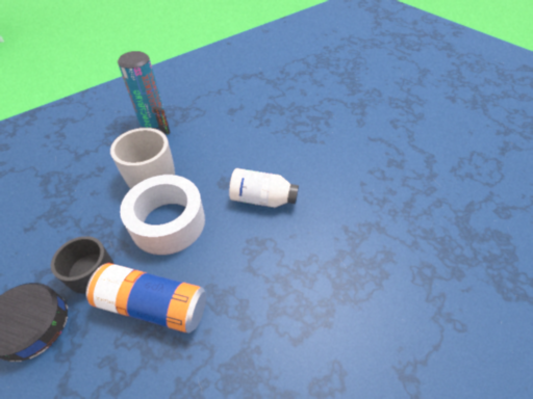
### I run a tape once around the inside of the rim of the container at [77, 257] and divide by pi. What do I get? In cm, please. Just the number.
5.5

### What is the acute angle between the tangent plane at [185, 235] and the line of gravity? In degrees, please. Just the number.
0

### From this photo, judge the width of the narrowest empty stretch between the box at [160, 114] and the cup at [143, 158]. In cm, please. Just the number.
6.7

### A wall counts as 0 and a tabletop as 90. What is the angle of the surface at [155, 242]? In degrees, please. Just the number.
0

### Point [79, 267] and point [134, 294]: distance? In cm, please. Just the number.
12.9

